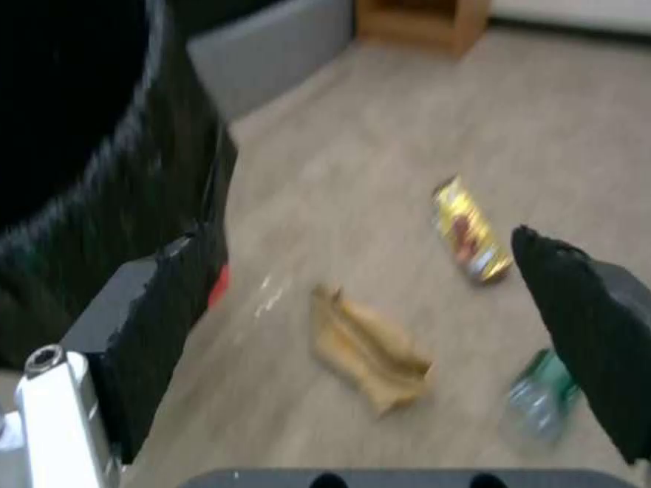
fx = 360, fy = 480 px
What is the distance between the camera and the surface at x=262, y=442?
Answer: 47.2 cm, roughly.
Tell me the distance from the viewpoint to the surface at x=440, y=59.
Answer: 121.2 cm or so.
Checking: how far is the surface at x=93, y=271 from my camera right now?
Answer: Close to 26.3 cm.
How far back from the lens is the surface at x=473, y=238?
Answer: Depth: 64.6 cm.
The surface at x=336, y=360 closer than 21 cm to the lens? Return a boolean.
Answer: False
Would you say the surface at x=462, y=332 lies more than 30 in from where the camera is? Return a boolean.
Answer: False
